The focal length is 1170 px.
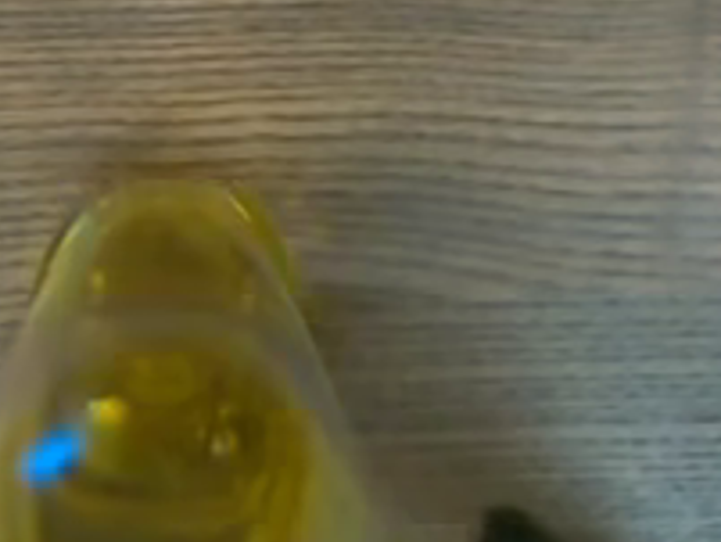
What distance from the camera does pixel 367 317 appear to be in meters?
0.216

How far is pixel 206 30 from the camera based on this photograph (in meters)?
0.197

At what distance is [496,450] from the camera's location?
0.228m

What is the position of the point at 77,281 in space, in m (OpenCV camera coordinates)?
(-0.050, 0.002, 0.202)

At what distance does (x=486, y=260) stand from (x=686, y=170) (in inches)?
1.57

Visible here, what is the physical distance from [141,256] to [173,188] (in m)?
0.013

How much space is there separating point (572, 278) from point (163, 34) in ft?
0.285

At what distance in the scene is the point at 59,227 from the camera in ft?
0.655

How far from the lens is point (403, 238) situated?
0.702 ft

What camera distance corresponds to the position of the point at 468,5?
0.676 feet

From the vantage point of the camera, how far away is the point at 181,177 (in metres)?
0.202

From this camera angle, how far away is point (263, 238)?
0.208m

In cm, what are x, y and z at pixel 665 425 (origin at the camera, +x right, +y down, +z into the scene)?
(5.5, 2.8, 23.4)

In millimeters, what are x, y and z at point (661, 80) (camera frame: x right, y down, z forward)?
(53, -35, 217)

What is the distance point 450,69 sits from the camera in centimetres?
20.8

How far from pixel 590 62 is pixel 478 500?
0.083 m

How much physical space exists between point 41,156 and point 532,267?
0.091 metres
